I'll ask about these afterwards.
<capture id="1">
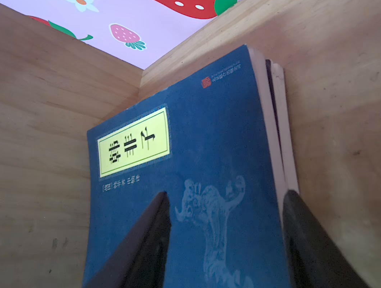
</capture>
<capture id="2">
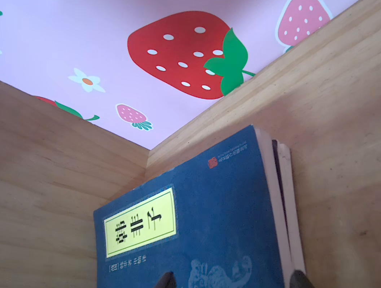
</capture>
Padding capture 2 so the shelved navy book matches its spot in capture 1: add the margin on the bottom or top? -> bottom
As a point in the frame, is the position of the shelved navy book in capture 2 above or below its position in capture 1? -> below
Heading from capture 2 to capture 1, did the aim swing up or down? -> down
